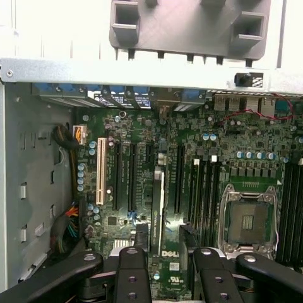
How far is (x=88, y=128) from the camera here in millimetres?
324

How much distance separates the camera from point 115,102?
262 mm

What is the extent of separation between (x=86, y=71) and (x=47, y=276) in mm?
130

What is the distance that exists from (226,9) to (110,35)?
0.507 feet

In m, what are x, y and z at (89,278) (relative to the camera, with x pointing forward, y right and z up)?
(0.091, -0.023, -0.047)

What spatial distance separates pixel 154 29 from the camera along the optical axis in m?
0.326

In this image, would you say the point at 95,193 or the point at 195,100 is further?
the point at 95,193

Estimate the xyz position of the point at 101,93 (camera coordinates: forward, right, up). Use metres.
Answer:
(0.214, -0.043, 0.050)

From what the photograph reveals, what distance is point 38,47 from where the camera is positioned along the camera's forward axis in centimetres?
33.5

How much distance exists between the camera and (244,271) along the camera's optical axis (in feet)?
0.313

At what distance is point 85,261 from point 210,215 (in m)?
0.260

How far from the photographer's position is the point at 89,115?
32.3 centimetres

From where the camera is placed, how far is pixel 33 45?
1.098ft

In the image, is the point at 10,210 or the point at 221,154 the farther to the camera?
the point at 221,154

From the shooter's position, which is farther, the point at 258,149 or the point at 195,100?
the point at 258,149

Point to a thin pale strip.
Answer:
(161,201)

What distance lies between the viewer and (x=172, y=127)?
0.324m

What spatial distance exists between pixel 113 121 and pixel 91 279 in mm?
249
